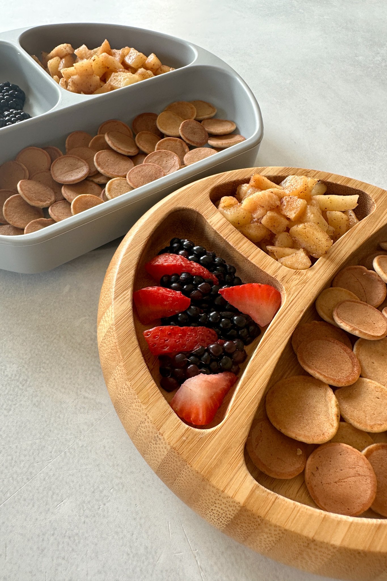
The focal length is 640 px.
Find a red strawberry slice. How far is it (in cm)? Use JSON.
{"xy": [177, 339], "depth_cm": 29.4}
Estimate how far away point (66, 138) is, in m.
0.40
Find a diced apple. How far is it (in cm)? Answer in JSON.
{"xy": [336, 202], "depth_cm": 34.2}
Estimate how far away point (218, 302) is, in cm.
30.9
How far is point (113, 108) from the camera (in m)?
0.41
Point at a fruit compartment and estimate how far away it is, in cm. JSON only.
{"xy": [211, 243], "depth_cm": 34.2}
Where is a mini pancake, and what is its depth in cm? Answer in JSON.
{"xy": [340, 479], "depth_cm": 27.0}
